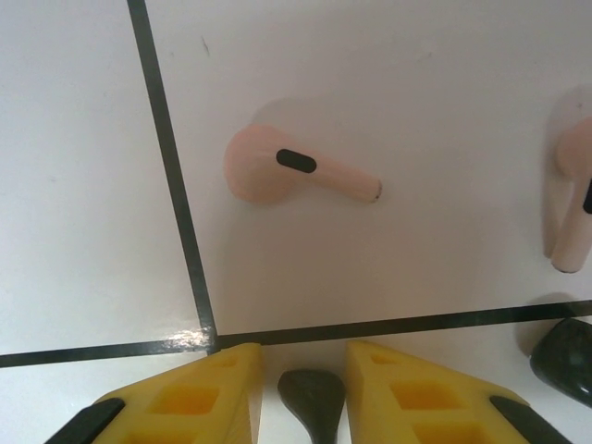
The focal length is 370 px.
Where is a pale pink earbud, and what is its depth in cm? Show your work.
Pixel: (574, 148)
Opposite edges: (570, 272), (578, 123)
Span in pixels = √((578 − 570)² + (272 − 123)²) = 149 px
True span ≈ 3.1 cm
Distance from the camera = focal length × true span ÷ span in pixels = 370 × 3.1 ÷ 149 = 7.7 cm
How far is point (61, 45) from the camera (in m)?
0.081
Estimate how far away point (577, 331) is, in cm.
8.0
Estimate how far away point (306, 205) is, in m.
0.084
